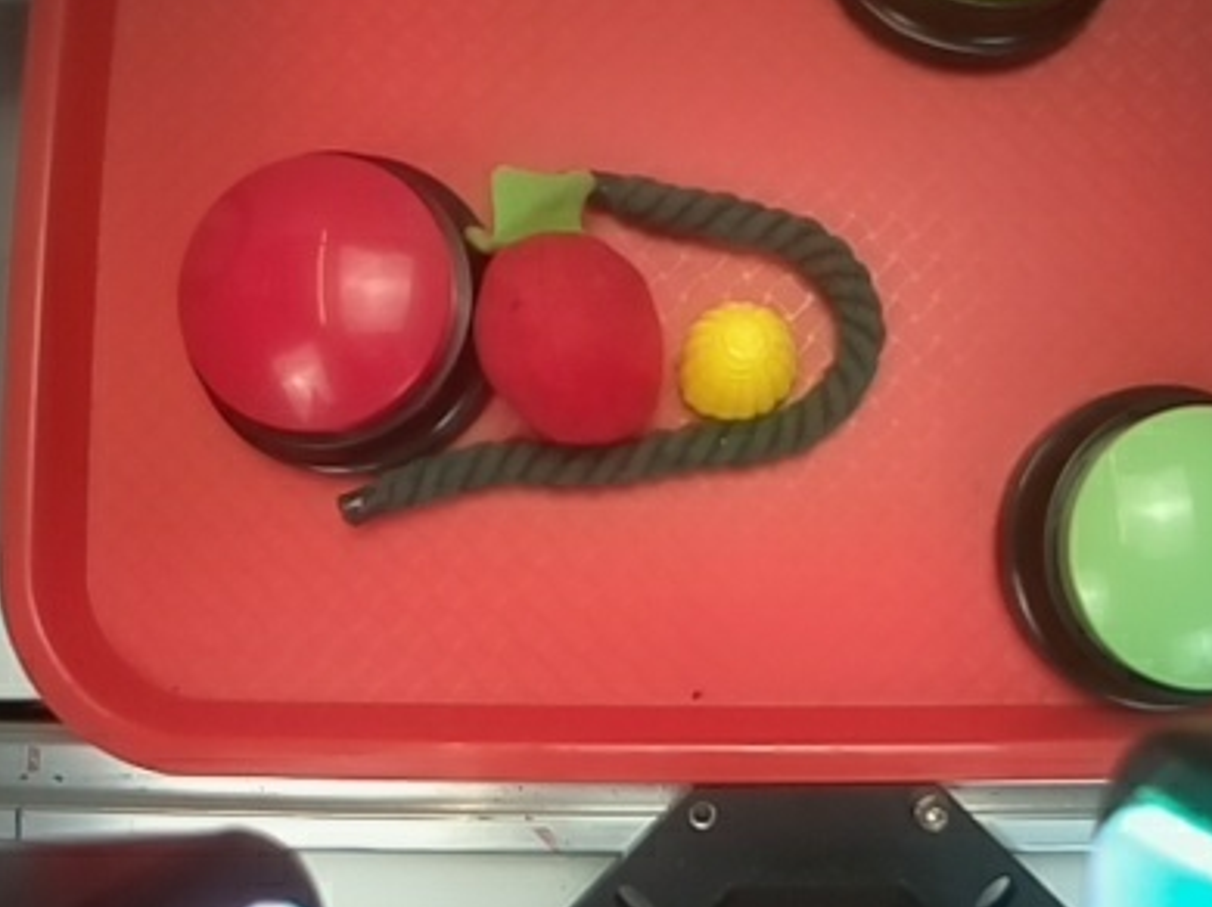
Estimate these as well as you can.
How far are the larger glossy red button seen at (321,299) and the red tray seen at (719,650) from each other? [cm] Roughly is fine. Best guess: 14 cm.
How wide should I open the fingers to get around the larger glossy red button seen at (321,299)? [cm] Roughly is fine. Approximately 7 cm.
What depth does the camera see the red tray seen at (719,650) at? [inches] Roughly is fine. Roughly 11 in.
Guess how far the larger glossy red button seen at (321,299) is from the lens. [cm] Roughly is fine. I'd estimate 24 cm.
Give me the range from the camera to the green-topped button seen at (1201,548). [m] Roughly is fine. Approximately 0.25 m.
